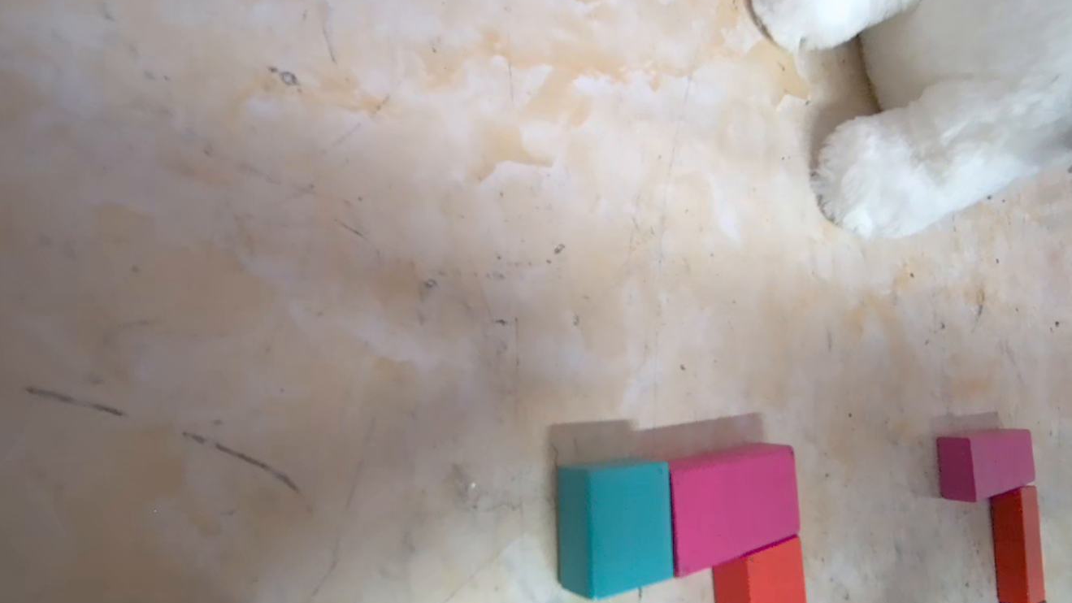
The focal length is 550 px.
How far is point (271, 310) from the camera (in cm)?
11.3
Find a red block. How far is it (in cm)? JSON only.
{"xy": [759, 583], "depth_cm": 17.2}
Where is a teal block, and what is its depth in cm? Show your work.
Position in the image: (613, 499)
Edges: (558, 532), (671, 527)
Apparent span = √((671 - 558)² + (532 - 527)²) = 113 px
True span ≈ 3.1 cm
Distance from the camera = focal length · true span / apparent span = 550 · 3.1 / 113 = 15.1 cm
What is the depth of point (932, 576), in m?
0.266
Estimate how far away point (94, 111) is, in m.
0.100
